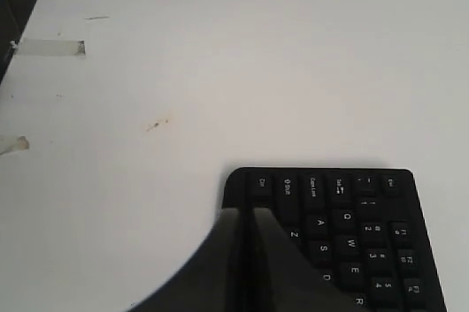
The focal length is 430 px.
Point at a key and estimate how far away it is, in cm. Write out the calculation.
Position in the image: (287, 183)
Opposite edges: (275, 199), (297, 198)
Size in pixels = √((297 - 275)² + (199 - 198)²) = 22 px
Real size ≈ 1.6 cm
Distance from the camera = focal length · real size / size in pixels = 430 · 1.6 / 22 = 31.3 cm
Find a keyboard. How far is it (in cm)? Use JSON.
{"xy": [353, 221], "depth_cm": 30.2}
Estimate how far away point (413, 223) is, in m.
0.305
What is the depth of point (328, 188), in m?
0.318
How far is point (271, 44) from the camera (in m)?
0.427
